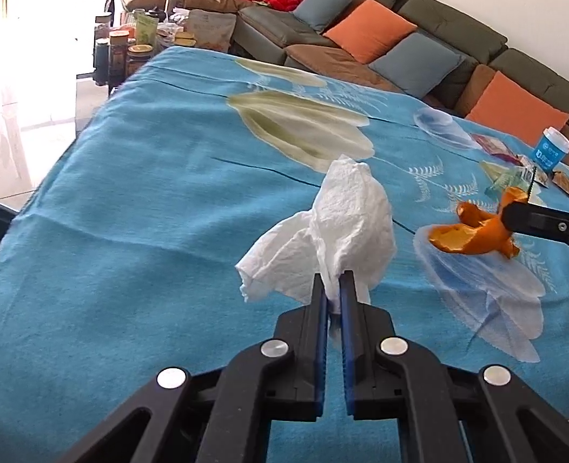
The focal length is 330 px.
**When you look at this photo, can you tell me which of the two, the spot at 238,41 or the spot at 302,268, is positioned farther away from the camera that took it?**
The spot at 238,41.

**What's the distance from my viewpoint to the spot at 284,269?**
About 0.13 meters.

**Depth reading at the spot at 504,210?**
About 0.17 meters.

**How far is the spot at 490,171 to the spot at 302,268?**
About 0.37 meters.

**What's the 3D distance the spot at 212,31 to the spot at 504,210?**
About 1.07 meters.

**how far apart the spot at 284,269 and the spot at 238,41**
About 2.30 meters.

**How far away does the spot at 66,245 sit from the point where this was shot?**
About 0.16 meters.

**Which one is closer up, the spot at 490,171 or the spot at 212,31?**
The spot at 490,171.

